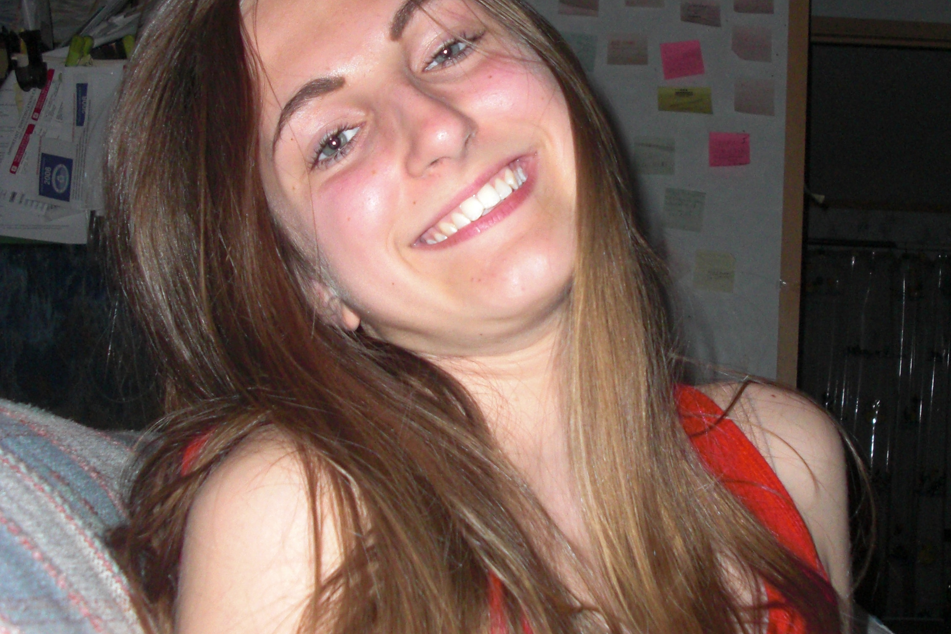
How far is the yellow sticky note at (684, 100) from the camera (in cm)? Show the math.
Edges: (657, 100), (712, 101)
Actual size ≈ 10.4 cm
Size in pixels = sqrt((712 - 657)^2 + (101 - 100)^2) = 55 px
Focal length ≈ 1590 px
Depth = focal length * actual size / size in pixels = 1590 * 10.4 / 55 = 300.7 cm
